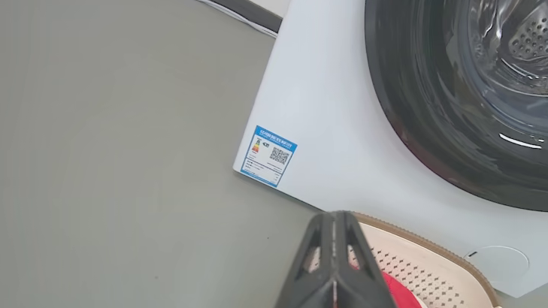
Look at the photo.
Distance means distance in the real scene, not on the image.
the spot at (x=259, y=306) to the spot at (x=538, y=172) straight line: 40.5 centimeters
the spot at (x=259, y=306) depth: 50.3 centimeters
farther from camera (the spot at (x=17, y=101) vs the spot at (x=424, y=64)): The spot at (x=17, y=101)
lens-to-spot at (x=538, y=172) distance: 41.1 centimeters
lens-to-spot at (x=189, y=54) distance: 82.9 centimeters
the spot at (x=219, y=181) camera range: 63.1 centimeters
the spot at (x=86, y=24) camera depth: 80.4 centimeters
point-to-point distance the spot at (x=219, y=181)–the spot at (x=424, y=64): 37.6 centimeters
